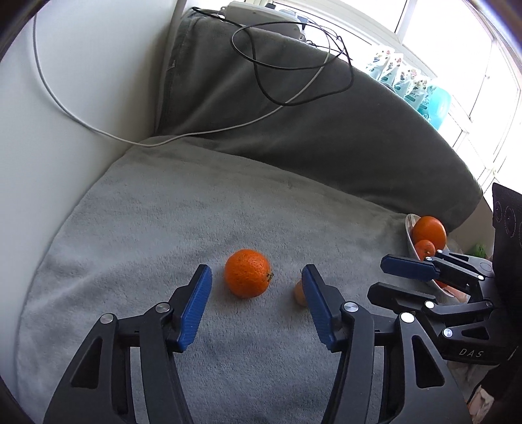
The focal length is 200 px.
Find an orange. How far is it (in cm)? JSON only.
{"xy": [249, 274], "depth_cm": 13.2}
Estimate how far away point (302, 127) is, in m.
0.28
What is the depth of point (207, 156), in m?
0.26
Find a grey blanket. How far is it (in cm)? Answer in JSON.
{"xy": [180, 205], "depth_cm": 18.9}
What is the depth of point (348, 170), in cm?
32.2
